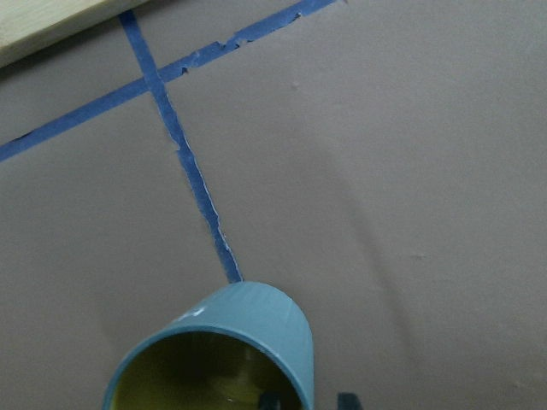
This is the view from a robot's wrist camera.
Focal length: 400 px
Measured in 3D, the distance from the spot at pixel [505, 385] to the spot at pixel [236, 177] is 20.0 cm.
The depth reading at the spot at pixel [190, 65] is 24.8 cm.
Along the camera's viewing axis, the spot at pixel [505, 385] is 22.7 cm out.
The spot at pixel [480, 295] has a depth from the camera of 22.9 cm.
